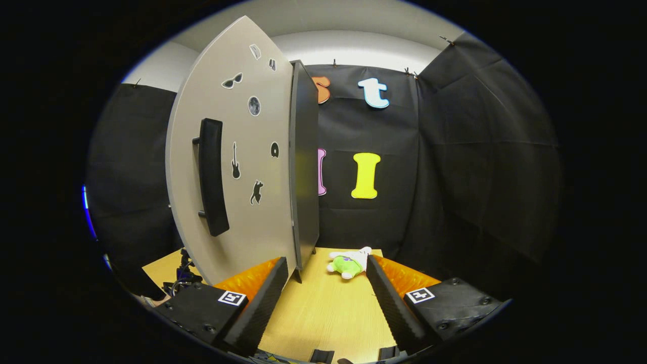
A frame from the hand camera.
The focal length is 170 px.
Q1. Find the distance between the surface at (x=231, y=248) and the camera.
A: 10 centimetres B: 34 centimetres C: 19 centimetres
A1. C

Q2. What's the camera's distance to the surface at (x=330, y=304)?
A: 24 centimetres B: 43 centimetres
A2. B

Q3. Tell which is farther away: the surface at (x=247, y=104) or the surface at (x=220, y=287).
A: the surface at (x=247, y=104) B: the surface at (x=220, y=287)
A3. A

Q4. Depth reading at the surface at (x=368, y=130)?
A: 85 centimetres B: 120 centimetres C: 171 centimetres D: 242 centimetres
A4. A

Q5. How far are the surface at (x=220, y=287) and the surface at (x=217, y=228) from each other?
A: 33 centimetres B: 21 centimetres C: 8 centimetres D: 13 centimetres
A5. C

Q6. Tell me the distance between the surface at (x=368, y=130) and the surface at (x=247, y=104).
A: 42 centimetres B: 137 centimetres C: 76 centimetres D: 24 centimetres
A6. C

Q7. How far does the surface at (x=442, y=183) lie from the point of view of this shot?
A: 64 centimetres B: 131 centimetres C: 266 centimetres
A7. A

